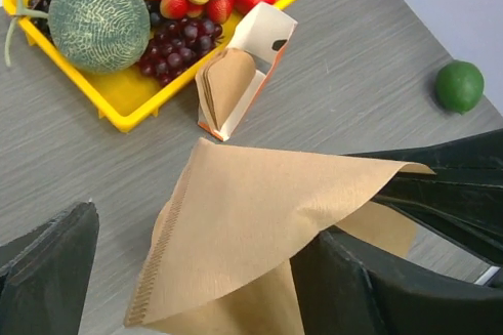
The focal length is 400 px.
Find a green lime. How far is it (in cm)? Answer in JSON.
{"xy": [460, 85], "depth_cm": 63.1}
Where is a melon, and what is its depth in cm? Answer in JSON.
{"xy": [98, 21], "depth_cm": 44.0}
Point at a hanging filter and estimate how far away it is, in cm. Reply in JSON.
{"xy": [260, 212], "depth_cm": 13.1}
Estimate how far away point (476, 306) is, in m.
0.050
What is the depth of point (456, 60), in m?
0.660
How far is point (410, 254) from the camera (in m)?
0.570
